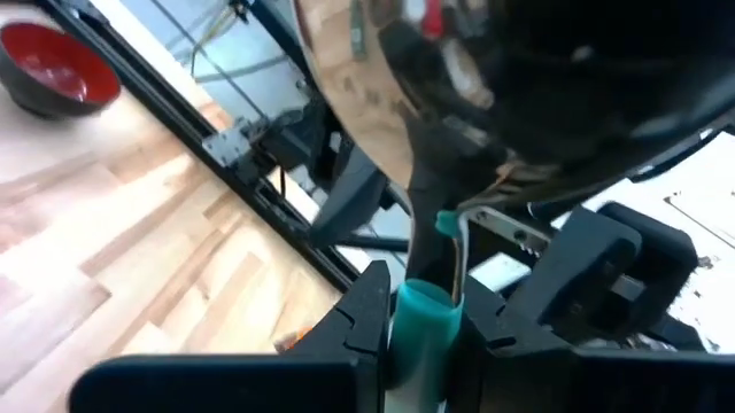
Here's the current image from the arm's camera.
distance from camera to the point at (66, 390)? 30.4 cm.
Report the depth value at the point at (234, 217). 59.4 cm.
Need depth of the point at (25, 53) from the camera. 41.6 cm.
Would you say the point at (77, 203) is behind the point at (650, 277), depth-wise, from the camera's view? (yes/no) Yes.
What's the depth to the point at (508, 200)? 7.3 cm.
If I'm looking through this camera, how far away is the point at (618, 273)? 15.1 cm.
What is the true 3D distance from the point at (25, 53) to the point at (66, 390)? 37.1 cm.
